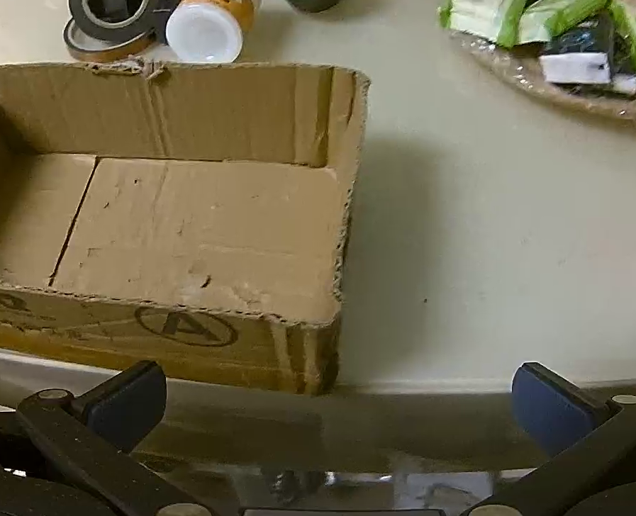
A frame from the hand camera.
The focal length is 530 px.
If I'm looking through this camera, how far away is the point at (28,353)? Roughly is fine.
around 9 inches
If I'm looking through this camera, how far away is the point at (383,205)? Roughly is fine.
around 12 inches
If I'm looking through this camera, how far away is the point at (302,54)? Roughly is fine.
around 14 inches
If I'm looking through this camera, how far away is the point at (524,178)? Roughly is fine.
around 12 inches
